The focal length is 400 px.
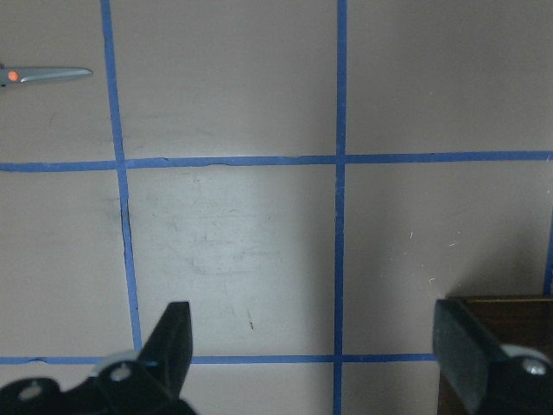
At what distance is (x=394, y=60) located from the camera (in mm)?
420

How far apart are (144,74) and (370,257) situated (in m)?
0.32

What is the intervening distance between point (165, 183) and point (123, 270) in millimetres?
110

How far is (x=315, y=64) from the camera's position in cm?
42.2

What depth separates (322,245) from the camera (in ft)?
1.46

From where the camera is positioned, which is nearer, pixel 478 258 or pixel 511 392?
pixel 511 392

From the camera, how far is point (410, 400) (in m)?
0.47

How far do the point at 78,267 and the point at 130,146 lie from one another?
15.1 centimetres

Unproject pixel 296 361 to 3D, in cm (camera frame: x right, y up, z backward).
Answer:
(1.9, -17.9, -46.2)

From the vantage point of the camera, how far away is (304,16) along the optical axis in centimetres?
41.7

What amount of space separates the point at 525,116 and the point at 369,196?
186mm

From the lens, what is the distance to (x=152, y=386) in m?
0.09

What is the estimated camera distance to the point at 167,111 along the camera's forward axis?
16.97 inches

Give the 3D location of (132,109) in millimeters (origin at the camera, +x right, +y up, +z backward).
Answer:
(-159, 105, -431)

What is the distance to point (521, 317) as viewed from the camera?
0.44 metres

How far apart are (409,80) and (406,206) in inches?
5.26

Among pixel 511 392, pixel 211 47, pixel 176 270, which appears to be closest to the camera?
pixel 511 392

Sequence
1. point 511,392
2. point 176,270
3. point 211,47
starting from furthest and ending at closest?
point 176,270 > point 211,47 > point 511,392

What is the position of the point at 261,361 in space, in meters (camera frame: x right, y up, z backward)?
(-0.022, -0.180, -0.463)

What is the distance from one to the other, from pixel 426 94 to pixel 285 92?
0.15m

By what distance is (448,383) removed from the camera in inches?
17.85

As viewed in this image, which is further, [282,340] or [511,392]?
[282,340]

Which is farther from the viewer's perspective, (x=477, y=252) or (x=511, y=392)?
(x=477, y=252)
